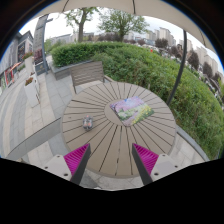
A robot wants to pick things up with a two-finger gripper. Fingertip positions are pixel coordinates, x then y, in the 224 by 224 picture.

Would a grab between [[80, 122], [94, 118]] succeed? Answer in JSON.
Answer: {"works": true}

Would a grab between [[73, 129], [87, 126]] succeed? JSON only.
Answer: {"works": false, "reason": "finger_hits_object"}

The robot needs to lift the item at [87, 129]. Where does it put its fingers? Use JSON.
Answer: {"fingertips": [[80, 123], [94, 123]]}

